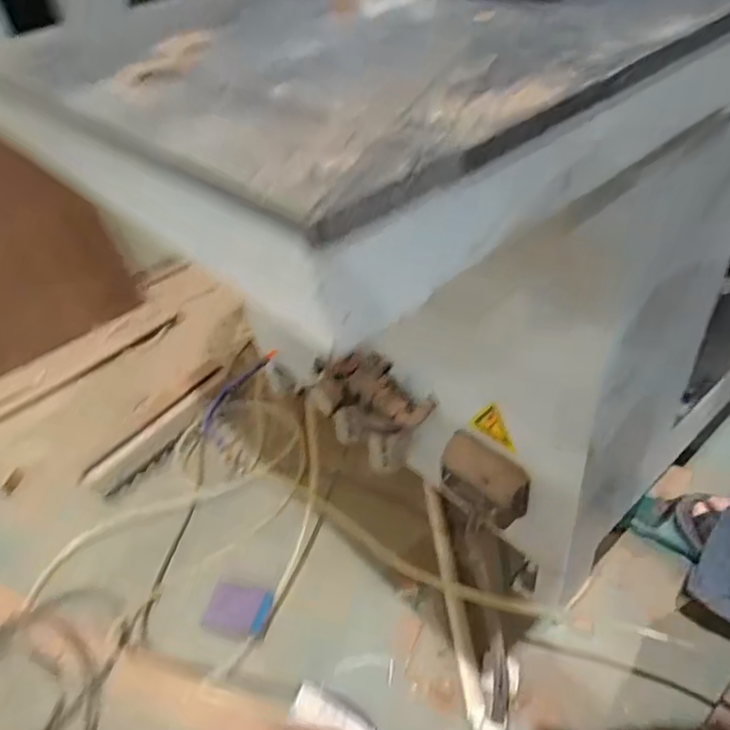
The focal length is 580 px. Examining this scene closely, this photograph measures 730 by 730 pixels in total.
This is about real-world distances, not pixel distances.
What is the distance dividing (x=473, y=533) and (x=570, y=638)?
0.785 feet

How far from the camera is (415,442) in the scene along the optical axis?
2.704ft

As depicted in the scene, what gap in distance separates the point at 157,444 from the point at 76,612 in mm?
322

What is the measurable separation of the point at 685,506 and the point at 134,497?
0.920m

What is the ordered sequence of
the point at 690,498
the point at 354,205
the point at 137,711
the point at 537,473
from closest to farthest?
the point at 354,205, the point at 537,473, the point at 137,711, the point at 690,498

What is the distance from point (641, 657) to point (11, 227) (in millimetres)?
1398

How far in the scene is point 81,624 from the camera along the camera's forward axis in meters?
0.885

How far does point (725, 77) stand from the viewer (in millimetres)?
316

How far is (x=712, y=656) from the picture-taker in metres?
0.767

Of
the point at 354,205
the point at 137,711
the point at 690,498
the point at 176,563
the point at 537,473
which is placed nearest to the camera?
the point at 354,205

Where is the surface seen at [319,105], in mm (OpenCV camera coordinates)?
(-19, -110, 247)

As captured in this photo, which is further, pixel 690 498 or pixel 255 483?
pixel 255 483

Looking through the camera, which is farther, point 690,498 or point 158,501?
point 158,501

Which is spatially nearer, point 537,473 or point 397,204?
point 397,204

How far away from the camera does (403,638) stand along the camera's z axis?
32.74 inches

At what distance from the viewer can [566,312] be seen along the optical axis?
0.492m

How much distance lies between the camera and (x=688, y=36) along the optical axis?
26.0 centimetres

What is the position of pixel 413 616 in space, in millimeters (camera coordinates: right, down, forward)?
(71, 366, 843)

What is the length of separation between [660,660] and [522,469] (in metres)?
0.356

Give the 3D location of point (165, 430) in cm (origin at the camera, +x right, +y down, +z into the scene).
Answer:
(-38.7, 12.6, 112.5)

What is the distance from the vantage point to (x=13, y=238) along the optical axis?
126.5 centimetres

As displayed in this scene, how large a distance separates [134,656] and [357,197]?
80.6 cm

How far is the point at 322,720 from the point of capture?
0.740m
